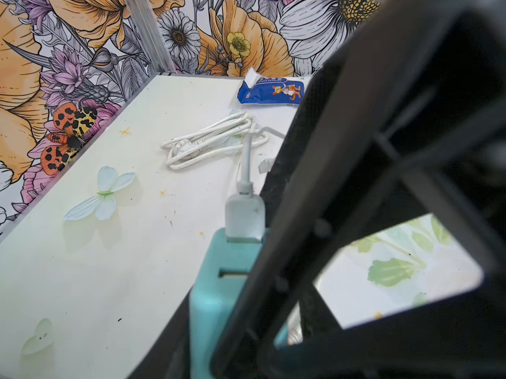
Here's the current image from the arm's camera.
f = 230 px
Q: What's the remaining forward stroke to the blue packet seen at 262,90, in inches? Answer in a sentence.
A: Moving straight along its axis, the tool tip reaches the level of the blue packet seen at 262,90 after 16.7 inches.
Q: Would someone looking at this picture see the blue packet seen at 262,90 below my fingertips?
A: No.
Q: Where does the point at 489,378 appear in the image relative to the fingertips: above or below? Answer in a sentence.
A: In the image, the point at 489,378 is below the fingertips.
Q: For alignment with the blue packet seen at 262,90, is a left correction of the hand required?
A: no
